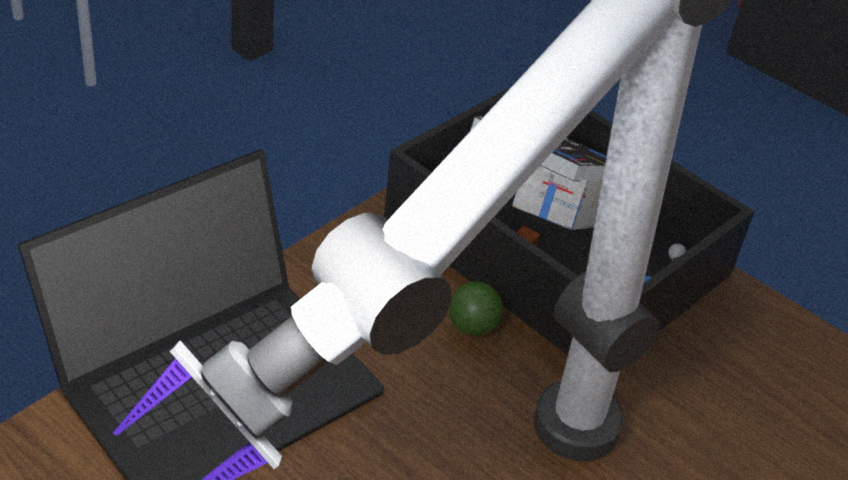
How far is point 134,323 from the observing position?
1.48m

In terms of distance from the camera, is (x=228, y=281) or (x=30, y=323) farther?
(x=30, y=323)

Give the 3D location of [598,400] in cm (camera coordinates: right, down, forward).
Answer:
(20.2, 18.6, 141.2)

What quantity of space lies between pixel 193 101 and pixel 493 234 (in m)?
1.77

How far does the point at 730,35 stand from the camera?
144.68 inches

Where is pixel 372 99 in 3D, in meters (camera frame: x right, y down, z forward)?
(-0.138, -0.375, 3.261)

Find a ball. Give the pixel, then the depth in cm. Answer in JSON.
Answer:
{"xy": [475, 308], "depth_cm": 154.4}

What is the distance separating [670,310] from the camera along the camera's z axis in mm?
1617

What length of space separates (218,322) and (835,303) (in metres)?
1.77

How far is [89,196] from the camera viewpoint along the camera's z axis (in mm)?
2869

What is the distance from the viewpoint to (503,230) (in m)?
1.57

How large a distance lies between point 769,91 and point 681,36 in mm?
2541

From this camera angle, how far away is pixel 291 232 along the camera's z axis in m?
2.84

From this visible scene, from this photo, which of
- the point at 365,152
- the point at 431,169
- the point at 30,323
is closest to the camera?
the point at 431,169

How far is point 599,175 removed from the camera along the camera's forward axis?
1640 millimetres

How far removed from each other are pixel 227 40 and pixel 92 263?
2076mm

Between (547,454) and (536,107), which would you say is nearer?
(536,107)

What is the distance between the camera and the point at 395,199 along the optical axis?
1.71 meters
